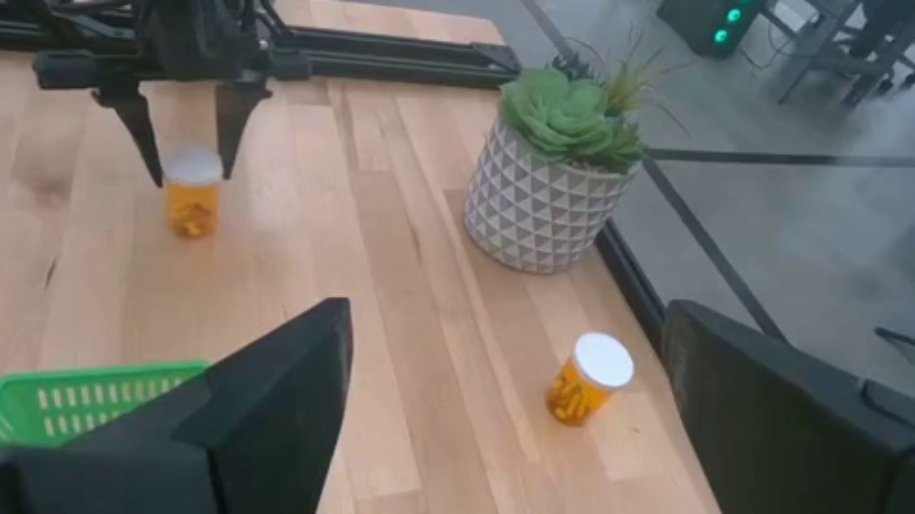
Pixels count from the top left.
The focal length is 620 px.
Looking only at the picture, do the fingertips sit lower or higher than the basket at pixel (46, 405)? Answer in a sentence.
The fingertips are higher in the picture.
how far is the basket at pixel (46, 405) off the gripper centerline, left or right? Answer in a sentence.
To line the gripper up with the basket, it needs to move 23.5 cm to the left.
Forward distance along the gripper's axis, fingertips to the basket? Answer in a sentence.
The forward offset of the basket from the gripper's fingertips along the approach axis is 18.8 cm.
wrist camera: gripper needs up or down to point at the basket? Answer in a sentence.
In the gripper's camera frame, the direction toward the basket is down.
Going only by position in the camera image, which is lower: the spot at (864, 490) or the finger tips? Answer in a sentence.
In the camera image, the spot at (864, 490) appears lower than the finger tips.
